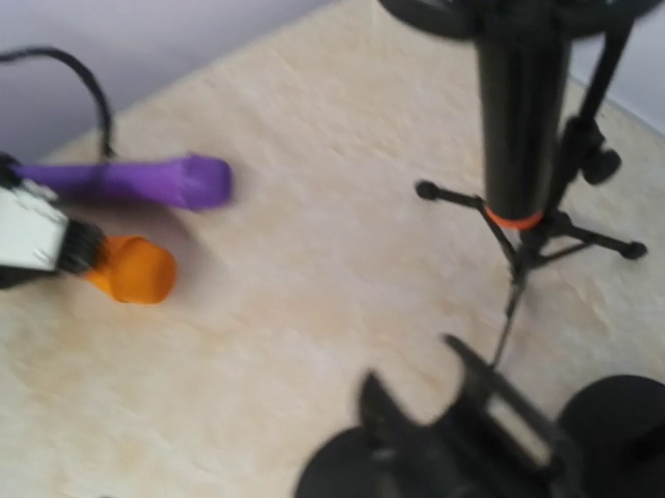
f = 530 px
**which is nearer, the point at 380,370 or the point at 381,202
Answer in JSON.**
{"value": "point at 380,370"}

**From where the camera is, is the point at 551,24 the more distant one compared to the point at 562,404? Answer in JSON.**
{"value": false}

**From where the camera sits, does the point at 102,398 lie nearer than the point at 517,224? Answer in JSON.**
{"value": false}

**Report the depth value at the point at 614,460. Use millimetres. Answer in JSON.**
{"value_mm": 296}

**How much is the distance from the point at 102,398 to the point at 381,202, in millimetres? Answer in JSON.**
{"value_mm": 266}

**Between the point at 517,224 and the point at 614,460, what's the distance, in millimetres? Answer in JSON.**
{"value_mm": 169}

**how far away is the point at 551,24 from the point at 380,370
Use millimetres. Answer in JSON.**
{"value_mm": 274}

